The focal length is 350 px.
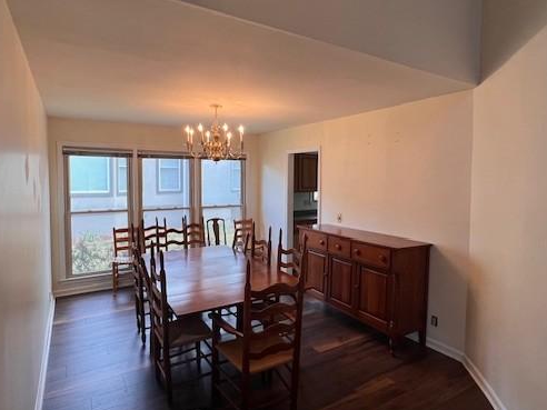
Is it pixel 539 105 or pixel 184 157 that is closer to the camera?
pixel 539 105

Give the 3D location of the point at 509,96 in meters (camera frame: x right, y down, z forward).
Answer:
(1.68, -0.78, 2.44)

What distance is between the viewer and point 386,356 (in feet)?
10.6

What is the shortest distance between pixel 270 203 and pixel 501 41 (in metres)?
3.99

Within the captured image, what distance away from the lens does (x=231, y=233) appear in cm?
628

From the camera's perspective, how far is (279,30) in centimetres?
183

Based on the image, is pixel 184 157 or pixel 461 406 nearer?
pixel 461 406

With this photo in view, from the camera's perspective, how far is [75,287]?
4723 millimetres

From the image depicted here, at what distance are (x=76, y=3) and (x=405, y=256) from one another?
308cm

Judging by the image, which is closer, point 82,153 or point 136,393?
point 136,393

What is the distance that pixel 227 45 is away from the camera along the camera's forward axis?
79.1 inches

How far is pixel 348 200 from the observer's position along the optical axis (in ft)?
14.5

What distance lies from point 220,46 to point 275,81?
81 centimetres

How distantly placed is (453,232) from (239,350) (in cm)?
216

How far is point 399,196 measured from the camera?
3690mm

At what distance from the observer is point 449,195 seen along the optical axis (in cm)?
320

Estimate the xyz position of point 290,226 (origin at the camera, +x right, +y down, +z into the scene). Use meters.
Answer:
(0.28, 0.34, 5.68)

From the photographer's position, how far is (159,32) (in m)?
1.84

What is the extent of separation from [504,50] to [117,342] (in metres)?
4.18

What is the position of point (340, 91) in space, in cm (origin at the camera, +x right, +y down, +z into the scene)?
(61, -103, 310)

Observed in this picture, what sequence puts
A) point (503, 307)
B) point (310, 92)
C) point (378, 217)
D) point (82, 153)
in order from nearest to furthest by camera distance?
1. point (503, 307)
2. point (310, 92)
3. point (378, 217)
4. point (82, 153)

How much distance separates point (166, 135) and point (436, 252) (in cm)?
404

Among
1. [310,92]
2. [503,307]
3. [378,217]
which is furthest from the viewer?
[378,217]
